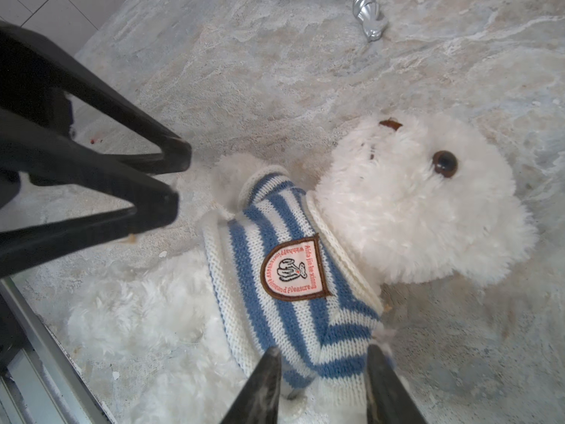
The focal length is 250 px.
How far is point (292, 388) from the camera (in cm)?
15.1
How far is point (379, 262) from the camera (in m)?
0.15
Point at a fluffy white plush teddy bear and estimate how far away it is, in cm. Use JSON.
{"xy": [411, 211], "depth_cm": 14.2}
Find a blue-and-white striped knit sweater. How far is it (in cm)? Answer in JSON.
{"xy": [319, 331], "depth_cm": 13.9}
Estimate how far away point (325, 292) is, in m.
0.14
